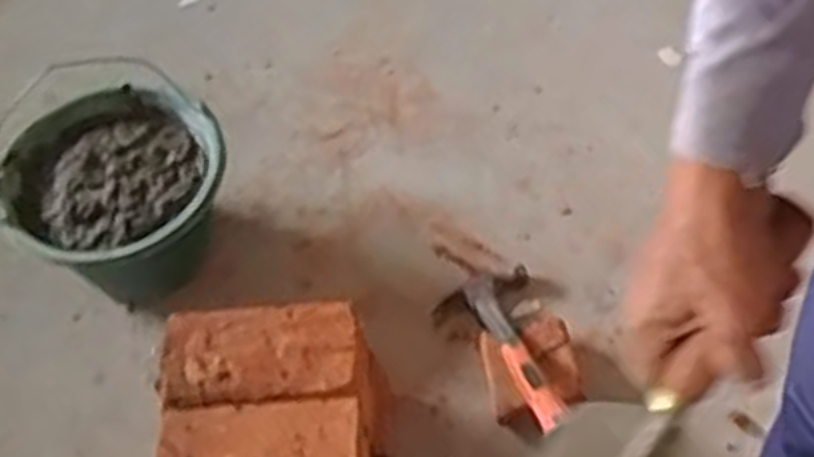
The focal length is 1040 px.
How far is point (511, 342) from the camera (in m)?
1.17
